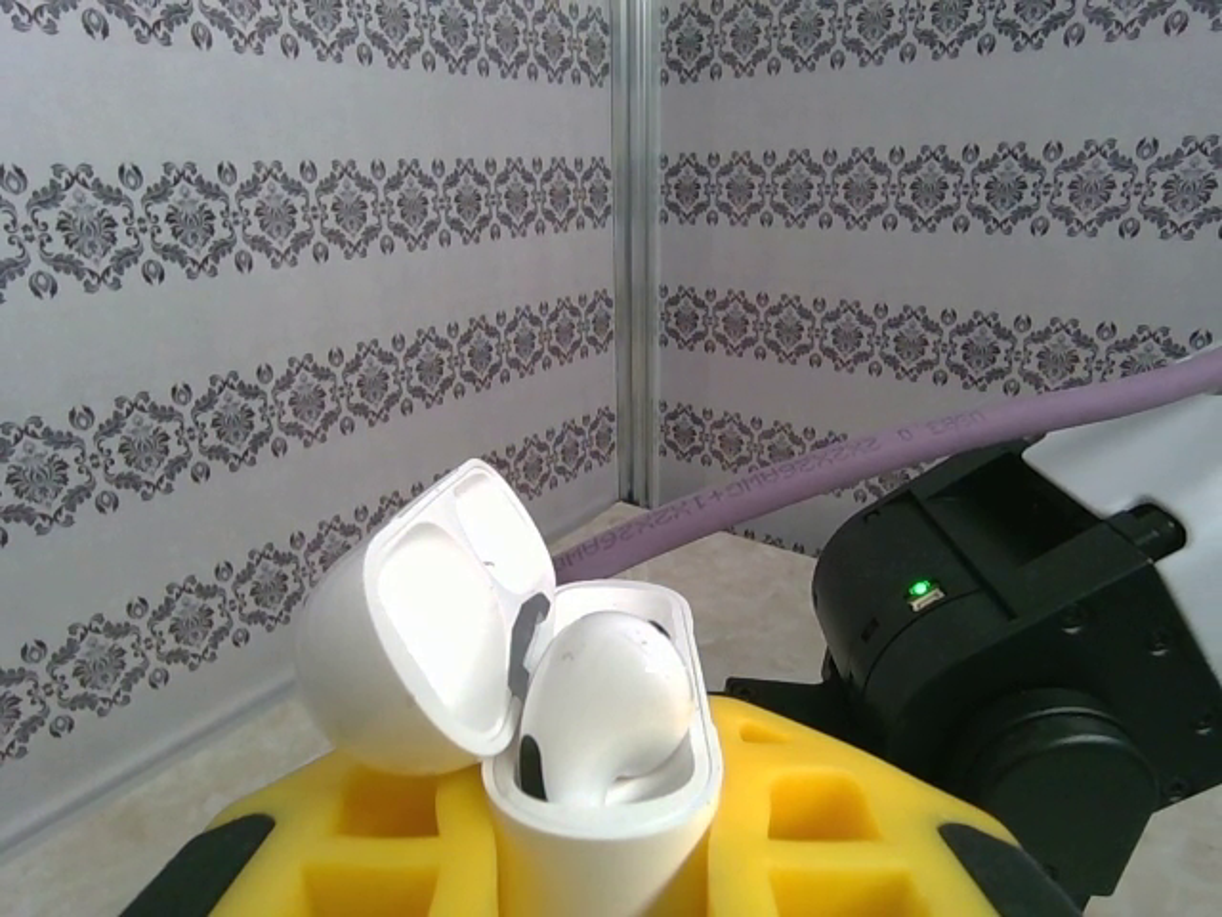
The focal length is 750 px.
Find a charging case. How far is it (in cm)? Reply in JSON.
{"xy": [426, 629], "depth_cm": 6.4}
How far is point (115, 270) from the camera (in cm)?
44.7
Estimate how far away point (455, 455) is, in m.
0.695
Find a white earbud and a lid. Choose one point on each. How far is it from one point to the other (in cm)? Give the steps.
White earbud: at (608, 707), depth ≈ 6.3 cm
Lid: at (461, 577), depth ≈ 7.6 cm
Gap in the image plane ≈ 1.7 cm
Depth gap = 7.6 − 6.3 = 1.3 cm
Total distance = √(gap in the image plane² + depth gap²) = √(1.7² + 1.3²) = 2.1 cm
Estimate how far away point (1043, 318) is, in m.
0.610
